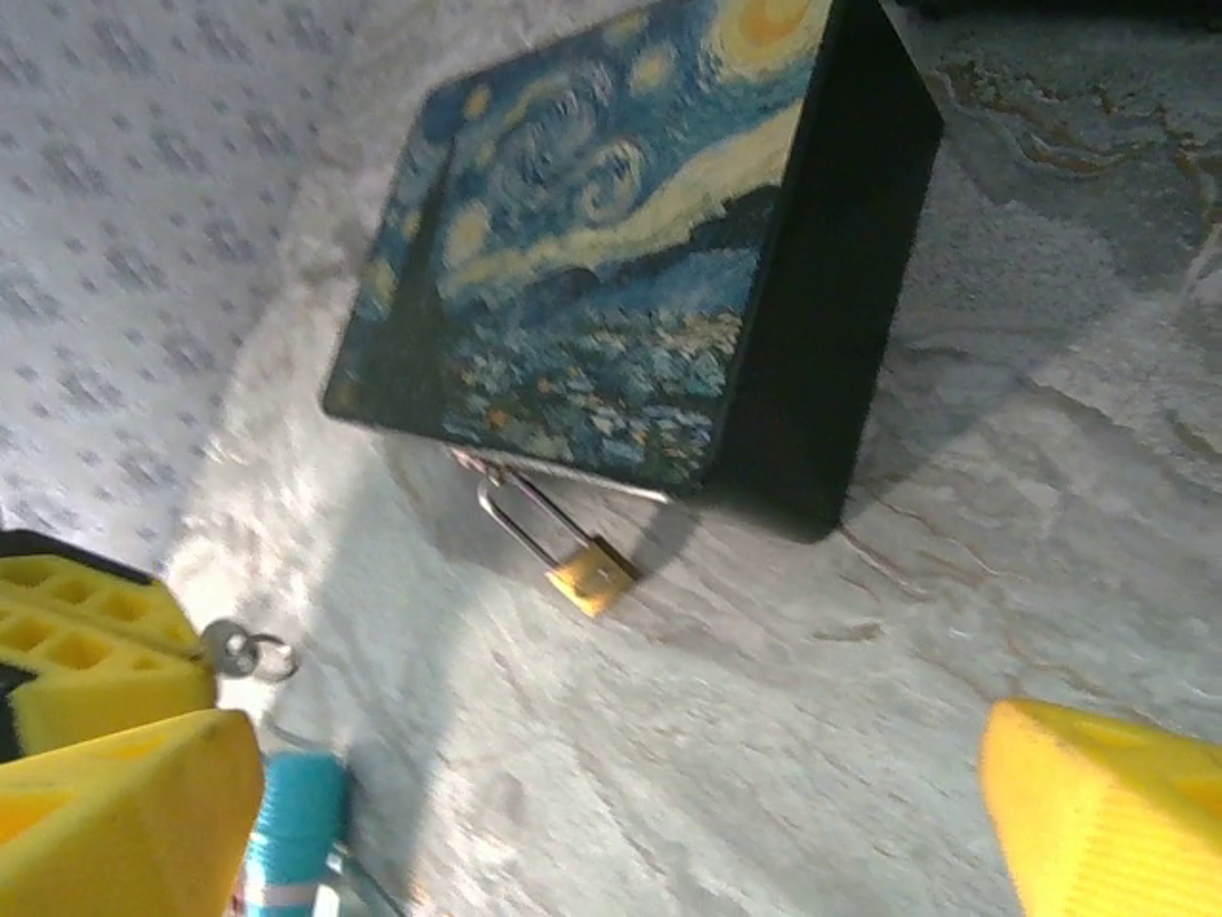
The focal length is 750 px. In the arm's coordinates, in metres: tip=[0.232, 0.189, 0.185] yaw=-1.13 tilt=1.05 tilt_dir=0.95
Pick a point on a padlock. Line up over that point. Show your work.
Padlock: pixel (592, 577)
Spot straight below the gripper: (1006, 760)
Error right in the image ≈ -0.139 m
Error up in the image ≈ 0.076 m
Image right, in the arm's axes = (cos(yaw), sin(yaw)) = (cos(-1.13), sin(-1.13)) = (0.427, -0.904)
Image up, in the arm's axes = (-sin(yaw), cos(yaw)) = (0.904, 0.427)
Move = error right × image right + error up × image up = -0.139 × (0.427, -0.904) + 0.076 × (0.904, 0.427) = (0.009, 0.158) m
Goal = tip + move = (0.232, 0.189) + (0.009, 0.158) = (0.241, 0.347) m
Length of the move = √(0.009² + 0.158²) = 0.158 m
Lined up before moving (within 0.02 m)? 0.158 ≥ 0.02, so no
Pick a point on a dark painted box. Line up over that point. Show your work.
Dark painted box: pixel (638, 256)
Spot straight below the gripper: (1006, 760)
Error right in the image ≈ -0.054 m
Error up in the image ≈ 0.152 m
Image right, in the arm's axes = (cos(yaw), sin(yaw)) = (cos(-1.13), sin(-1.13)) = (0.427, -0.904)
Image up, in the arm's axes = (-sin(yaw), cos(yaw)) = (0.904, 0.427)
Move = error right × image right + error up × image up = -0.054 × (0.427, -0.904) + 0.152 × (0.904, 0.427) = (0.114, 0.114) m
Goal = tip + move = (0.232, 0.189) + (0.114, 0.114) = (0.346, 0.303) m
Length of the move = √(0.114² + 0.114²) = 0.161 m
Lined up before moving (within 0.02 m)? 0.161 ≥ 0.02, so no
